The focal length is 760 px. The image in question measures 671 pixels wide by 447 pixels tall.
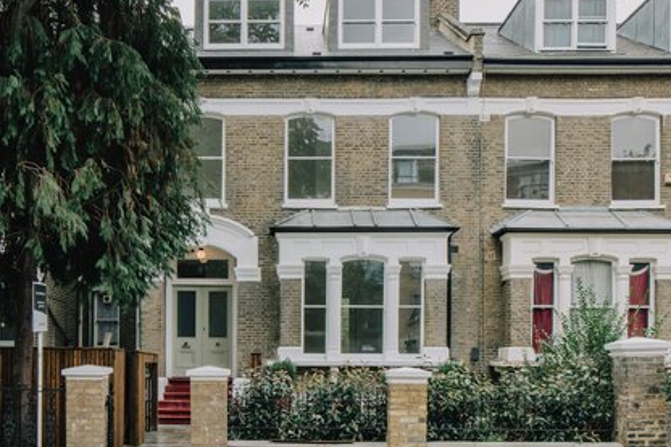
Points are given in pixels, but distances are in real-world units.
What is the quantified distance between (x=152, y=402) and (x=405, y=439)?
6694mm

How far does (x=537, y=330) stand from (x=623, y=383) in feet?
21.8

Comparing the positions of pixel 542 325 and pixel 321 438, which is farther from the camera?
pixel 542 325

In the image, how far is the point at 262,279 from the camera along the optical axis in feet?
59.1

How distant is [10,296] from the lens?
12250 mm

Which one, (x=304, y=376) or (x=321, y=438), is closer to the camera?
(x=321, y=438)

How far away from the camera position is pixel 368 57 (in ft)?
59.8

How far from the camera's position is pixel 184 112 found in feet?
39.8

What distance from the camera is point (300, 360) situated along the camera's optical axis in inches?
678

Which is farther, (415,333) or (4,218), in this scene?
(415,333)

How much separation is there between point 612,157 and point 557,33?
3.40 metres

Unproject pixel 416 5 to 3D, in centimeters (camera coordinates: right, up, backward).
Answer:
(201, 534, -1890)

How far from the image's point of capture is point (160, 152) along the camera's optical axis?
1176 cm

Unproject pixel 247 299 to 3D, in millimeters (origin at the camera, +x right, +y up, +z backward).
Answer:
(-2057, -1782, -17978)

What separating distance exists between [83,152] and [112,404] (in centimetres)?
375

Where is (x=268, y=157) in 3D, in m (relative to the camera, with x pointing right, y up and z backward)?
(-1.59, 1.57, -18.39)

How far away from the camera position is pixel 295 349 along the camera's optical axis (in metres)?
17.3

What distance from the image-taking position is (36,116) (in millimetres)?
10554

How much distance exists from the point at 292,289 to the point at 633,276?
7.87 metres

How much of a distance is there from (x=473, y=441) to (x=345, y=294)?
7.36 meters

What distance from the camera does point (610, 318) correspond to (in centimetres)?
1289
